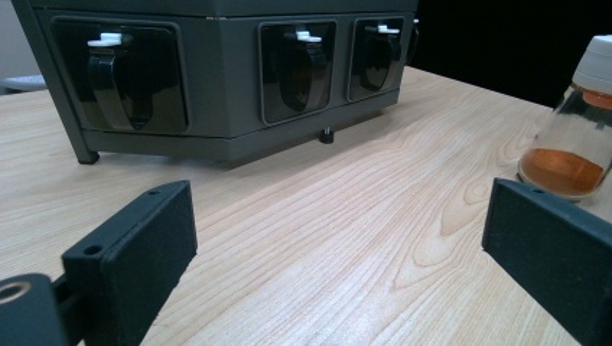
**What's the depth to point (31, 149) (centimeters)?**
30.7

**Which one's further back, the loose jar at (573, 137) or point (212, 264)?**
loose jar at (573, 137)

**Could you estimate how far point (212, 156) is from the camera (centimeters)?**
28.1

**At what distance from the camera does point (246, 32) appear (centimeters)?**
23.9

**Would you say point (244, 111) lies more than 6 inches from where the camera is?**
Yes.

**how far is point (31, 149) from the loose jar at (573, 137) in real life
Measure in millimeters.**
497

